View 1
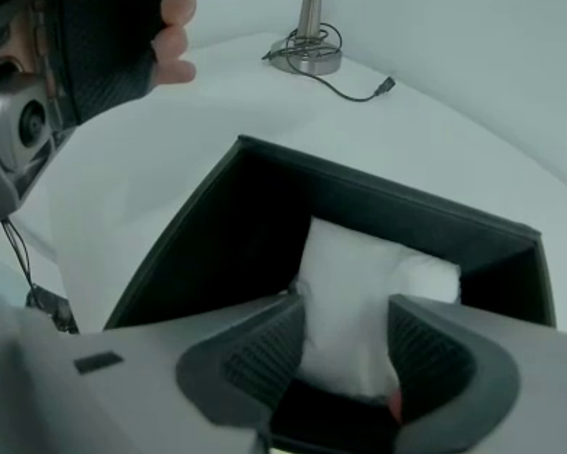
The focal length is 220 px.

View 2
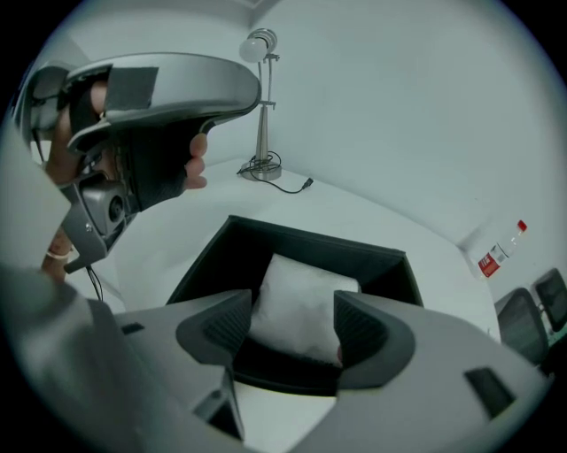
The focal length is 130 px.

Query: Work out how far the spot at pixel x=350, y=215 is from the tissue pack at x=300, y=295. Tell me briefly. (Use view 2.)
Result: 27.5 cm
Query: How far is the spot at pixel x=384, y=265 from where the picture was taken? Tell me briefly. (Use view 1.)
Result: Close to 11.6 cm.
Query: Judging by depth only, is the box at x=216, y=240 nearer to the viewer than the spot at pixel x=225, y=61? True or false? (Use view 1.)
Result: True.
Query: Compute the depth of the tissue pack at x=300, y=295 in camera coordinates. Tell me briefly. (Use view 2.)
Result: Approximately 11.2 cm.
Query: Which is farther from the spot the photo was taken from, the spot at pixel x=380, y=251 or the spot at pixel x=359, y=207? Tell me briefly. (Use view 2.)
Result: The spot at pixel x=359, y=207 is deeper.
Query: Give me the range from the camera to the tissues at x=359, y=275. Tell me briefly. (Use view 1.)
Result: It's roughly 11.7 cm from the lens.
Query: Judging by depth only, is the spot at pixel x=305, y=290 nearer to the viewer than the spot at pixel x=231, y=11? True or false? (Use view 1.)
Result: True.
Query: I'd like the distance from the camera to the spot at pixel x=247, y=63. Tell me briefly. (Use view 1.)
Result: 38.6 cm.
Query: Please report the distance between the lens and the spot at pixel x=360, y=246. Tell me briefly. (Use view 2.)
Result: 11.8 cm from the camera.
